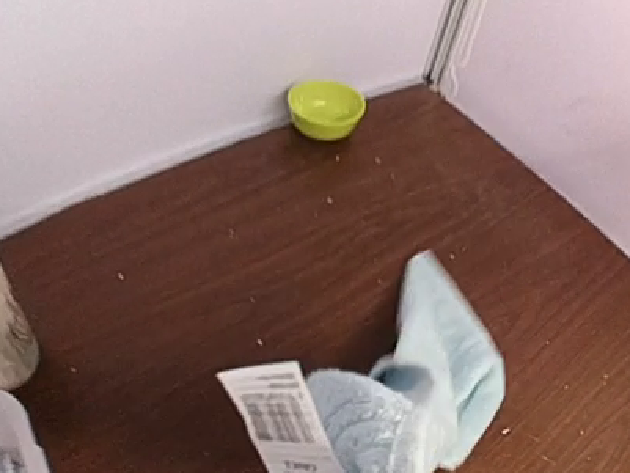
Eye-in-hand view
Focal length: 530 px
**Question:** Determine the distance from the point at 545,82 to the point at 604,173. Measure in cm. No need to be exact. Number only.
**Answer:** 18

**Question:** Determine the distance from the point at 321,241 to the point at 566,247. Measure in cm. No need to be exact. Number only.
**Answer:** 34

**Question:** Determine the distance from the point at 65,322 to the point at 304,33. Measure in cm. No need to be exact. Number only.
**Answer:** 49

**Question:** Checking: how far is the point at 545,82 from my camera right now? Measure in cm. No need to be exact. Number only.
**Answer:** 77

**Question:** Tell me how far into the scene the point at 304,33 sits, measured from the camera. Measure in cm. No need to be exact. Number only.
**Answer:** 72

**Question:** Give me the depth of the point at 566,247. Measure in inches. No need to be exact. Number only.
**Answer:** 27

